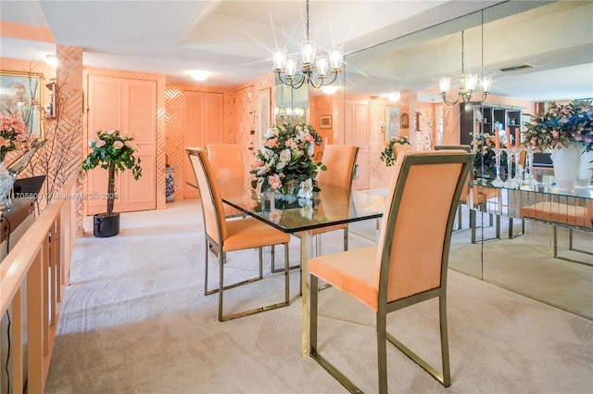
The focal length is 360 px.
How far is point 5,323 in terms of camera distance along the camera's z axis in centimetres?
136

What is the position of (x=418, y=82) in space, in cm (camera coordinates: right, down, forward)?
(128, -120, 375)

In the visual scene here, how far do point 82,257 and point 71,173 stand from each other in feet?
3.26

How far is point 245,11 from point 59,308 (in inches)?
136

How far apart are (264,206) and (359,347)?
97 centimetres

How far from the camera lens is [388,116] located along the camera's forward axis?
411 centimetres

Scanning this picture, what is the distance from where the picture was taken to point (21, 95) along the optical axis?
4.88 meters

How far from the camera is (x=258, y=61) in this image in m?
5.01

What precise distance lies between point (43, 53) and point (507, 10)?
532 cm

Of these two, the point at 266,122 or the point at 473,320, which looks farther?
the point at 266,122

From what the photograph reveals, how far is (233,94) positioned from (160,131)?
204 centimetres

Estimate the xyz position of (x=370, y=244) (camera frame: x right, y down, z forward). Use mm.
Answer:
(816, 523, 3957)

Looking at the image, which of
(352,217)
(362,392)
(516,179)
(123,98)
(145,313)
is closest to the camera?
(362,392)

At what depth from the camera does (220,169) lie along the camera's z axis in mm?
3766

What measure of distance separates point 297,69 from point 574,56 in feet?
11.1

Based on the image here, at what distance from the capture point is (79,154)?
4258mm

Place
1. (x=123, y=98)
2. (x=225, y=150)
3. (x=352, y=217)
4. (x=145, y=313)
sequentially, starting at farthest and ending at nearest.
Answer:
(x=123, y=98)
(x=225, y=150)
(x=145, y=313)
(x=352, y=217)

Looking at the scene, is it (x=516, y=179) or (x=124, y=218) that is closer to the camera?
(x=516, y=179)

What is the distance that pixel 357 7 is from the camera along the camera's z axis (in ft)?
11.9

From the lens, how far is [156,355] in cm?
181

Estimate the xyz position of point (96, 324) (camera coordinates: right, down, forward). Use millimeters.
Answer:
(-1182, 757, 2115)

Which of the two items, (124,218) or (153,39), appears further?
(124,218)

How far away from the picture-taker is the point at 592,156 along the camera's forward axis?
93.4 inches
